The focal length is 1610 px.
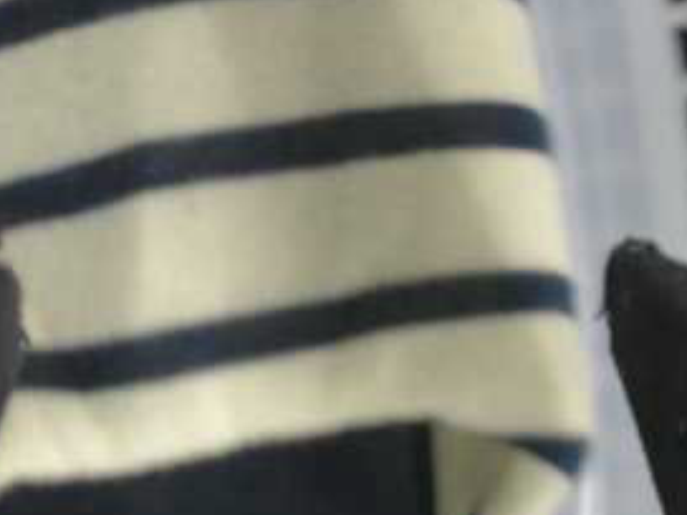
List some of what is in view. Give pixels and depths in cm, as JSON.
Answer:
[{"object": "slipper", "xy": [135, 26], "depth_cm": 22.5}]

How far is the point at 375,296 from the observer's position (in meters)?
0.23

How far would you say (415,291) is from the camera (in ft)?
0.74

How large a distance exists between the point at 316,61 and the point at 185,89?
1.9cm

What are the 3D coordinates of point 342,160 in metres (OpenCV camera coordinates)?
(0.000, -0.014, 0.225)

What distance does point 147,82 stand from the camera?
0.739ft

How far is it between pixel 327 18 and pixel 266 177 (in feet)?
0.08

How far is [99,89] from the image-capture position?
0.23 metres

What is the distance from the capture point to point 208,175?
226 mm

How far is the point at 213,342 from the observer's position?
0.23 m

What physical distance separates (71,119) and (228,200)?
25 mm

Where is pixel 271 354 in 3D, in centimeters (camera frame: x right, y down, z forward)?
(-1.0, 1.4, 22.9)

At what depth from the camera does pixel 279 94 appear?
0.23 metres

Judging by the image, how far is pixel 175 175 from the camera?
0.741 ft
